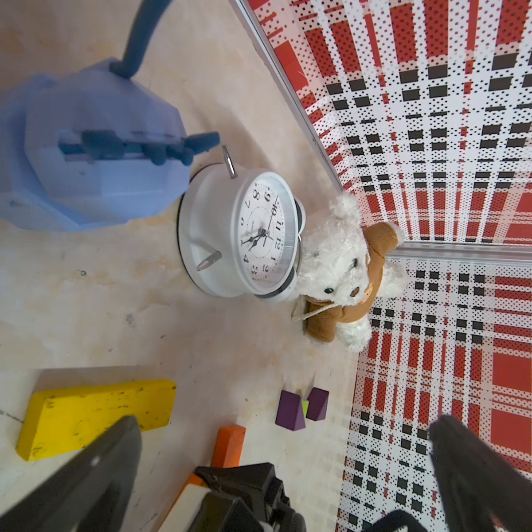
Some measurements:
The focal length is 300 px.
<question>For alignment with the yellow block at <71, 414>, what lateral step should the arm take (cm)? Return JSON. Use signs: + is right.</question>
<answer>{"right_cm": -11.7}</answer>
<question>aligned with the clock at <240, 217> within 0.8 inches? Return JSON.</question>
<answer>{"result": false}</answer>
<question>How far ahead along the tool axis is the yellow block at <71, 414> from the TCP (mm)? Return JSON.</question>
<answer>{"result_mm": 50}</answer>
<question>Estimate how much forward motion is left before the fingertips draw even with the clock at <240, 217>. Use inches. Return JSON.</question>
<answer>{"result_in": 5.9}</answer>
